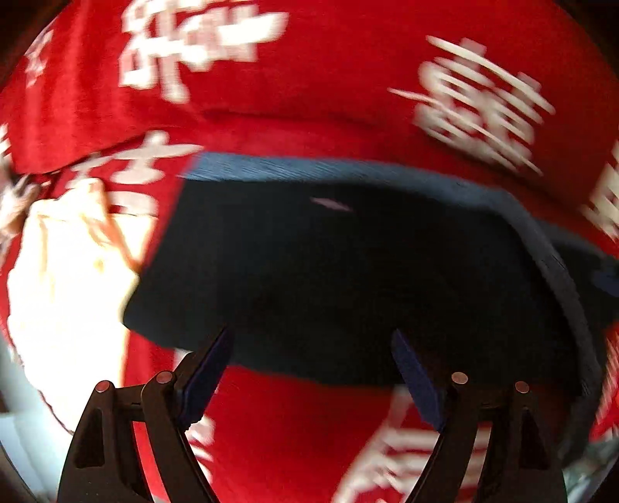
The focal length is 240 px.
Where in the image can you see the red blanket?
[310,93]

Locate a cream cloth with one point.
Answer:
(66, 279)

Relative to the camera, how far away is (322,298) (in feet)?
0.616

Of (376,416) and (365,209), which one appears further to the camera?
(365,209)

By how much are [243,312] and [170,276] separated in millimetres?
77

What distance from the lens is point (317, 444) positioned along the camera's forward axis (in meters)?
0.149

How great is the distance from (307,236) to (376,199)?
0.082 meters

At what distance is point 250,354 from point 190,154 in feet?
0.818

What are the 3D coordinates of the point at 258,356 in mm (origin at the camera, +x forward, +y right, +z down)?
(169, -40, 72)

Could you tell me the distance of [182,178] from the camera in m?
0.241

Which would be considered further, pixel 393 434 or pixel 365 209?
pixel 365 209

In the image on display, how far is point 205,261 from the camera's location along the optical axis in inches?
7.53

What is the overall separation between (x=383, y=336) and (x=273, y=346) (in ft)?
0.285

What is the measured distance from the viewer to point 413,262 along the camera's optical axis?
204mm

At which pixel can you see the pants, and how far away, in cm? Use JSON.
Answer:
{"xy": [329, 279], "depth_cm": 19.4}

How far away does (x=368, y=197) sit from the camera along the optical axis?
0.227m

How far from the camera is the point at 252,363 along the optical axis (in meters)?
0.168

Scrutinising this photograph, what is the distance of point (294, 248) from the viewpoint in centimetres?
20.0

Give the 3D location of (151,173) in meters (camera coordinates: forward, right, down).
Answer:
(0.252, -0.214, -0.119)
